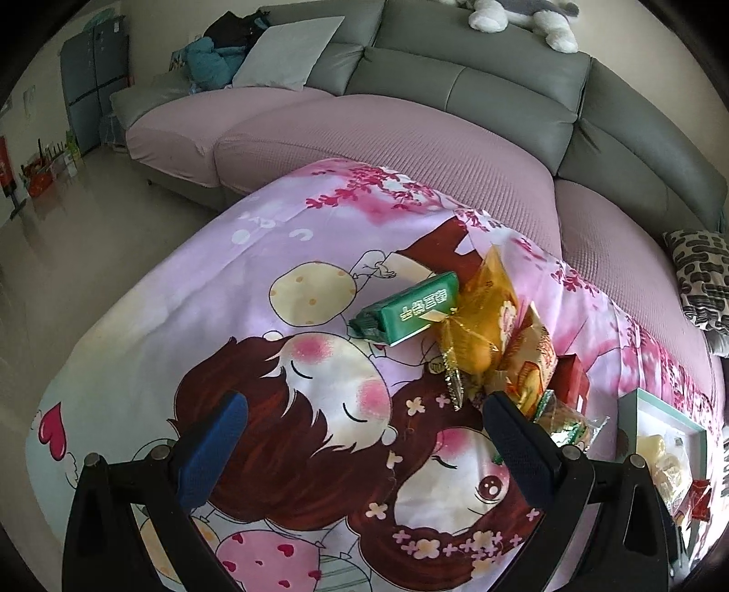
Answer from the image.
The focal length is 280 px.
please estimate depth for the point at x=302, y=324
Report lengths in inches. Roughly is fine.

approx. 8 in

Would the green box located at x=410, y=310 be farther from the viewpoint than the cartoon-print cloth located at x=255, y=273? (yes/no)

no

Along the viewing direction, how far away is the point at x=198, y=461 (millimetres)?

approx. 64 mm

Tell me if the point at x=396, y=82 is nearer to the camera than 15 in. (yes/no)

no

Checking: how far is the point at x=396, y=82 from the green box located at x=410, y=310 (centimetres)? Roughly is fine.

approx. 93 cm

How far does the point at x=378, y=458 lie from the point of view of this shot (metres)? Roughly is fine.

approx. 0.16 m

